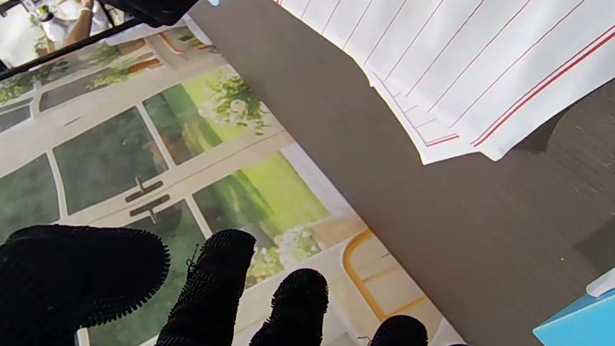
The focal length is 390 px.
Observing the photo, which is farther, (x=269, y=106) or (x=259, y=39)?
(x=269, y=106)

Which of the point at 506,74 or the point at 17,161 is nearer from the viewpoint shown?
the point at 506,74

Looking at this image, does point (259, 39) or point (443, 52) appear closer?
point (443, 52)

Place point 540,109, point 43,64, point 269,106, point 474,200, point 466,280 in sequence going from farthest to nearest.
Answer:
point 43,64, point 269,106, point 466,280, point 474,200, point 540,109

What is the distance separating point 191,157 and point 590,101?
0.58 metres

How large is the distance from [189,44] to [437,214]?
0.77 meters

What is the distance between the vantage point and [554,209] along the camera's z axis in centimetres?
26.8

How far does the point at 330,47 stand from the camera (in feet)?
1.37

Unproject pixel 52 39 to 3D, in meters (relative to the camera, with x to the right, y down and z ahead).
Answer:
(-1.499, -0.789, 2.108)

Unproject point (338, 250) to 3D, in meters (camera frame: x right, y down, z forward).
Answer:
(0.041, 0.109, 0.565)

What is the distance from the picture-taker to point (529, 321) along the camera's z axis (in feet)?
1.18

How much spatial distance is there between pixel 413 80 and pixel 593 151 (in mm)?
105

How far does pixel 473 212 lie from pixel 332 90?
0.667ft

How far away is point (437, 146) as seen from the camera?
28.7 cm

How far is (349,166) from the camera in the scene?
54.1 centimetres

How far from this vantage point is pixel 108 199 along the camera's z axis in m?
0.63

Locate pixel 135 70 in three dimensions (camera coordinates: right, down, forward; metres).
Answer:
(-0.411, -0.245, 0.888)

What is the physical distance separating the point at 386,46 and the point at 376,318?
1.162 ft

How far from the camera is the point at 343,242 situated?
57.4 cm

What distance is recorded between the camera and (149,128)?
744 millimetres

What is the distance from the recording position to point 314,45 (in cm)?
44.6

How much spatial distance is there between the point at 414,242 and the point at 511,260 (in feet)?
0.51

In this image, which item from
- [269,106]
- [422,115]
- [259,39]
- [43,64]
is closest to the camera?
[422,115]
